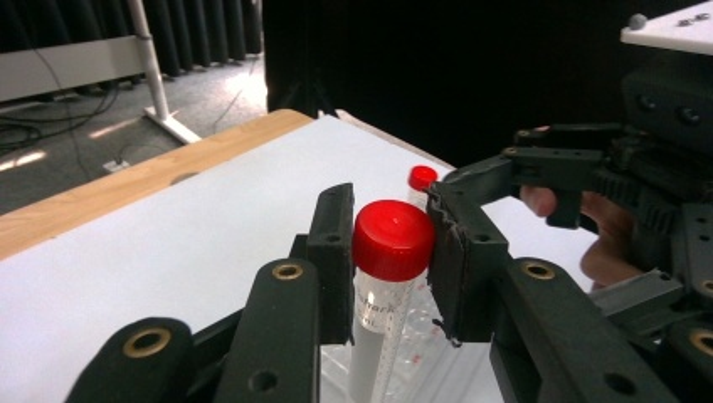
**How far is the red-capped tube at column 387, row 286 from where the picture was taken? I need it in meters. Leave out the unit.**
0.09

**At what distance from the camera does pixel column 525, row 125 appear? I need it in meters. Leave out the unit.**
1.05

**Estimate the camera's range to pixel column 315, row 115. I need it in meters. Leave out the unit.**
1.61

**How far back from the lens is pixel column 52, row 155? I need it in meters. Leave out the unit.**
1.43

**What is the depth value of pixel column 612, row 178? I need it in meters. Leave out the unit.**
0.18

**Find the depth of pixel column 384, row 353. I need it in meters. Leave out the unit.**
0.11

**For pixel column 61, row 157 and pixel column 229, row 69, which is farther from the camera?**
pixel column 229, row 69

